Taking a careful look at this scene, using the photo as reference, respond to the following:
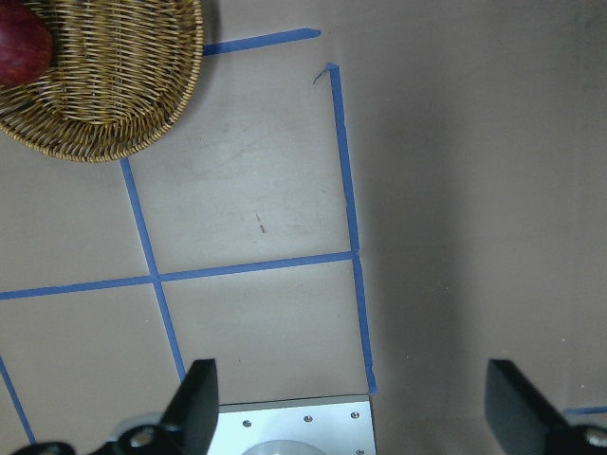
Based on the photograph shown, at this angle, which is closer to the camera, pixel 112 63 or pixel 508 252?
pixel 112 63

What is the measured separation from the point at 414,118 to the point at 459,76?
5.8 cm

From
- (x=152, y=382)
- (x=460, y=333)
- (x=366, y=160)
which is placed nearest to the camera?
(x=366, y=160)

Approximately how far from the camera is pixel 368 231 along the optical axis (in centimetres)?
50.1

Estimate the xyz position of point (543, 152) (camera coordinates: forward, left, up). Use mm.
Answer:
(461, -242, 78)

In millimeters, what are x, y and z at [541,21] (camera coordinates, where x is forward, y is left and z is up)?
(420, -218, 196)

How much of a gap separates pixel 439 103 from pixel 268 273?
0.872 feet

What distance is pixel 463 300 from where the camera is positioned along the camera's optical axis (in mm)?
523

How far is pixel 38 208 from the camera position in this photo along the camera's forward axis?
1.669ft

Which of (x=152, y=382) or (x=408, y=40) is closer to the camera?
(x=408, y=40)

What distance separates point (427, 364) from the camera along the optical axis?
554 millimetres

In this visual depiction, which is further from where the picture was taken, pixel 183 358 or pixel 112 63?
pixel 183 358

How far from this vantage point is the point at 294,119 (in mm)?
462

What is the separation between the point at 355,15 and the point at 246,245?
0.268 meters

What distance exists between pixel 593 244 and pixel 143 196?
0.506 m

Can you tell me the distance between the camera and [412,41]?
1.415 ft

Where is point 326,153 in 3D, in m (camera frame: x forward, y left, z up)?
(0.473, -0.016, 0.079)

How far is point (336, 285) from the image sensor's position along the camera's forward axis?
1.722 ft

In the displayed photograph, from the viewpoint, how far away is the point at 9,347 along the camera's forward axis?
578 mm

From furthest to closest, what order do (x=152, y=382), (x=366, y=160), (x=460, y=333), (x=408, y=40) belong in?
(x=152, y=382) > (x=460, y=333) > (x=366, y=160) > (x=408, y=40)

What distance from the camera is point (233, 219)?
0.503 meters

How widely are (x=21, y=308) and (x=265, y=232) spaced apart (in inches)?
13.05

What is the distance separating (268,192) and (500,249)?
26.8cm
